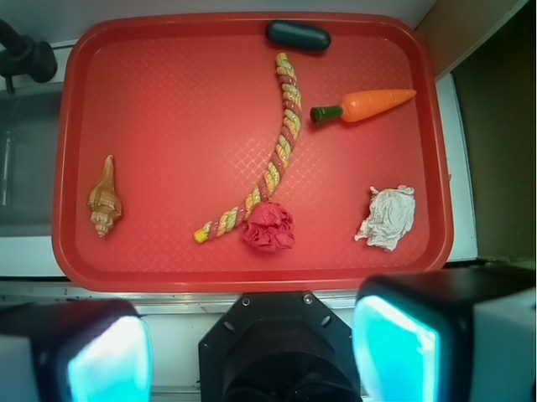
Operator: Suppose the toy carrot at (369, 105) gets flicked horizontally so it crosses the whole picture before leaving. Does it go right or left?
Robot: left
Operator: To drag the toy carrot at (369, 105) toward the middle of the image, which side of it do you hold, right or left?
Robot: left
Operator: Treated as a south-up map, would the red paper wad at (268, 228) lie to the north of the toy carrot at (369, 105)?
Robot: yes
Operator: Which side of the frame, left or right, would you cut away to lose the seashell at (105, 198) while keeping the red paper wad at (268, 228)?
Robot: left
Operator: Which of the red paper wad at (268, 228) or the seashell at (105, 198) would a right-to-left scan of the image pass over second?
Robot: the seashell
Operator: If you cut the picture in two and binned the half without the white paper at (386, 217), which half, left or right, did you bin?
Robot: left
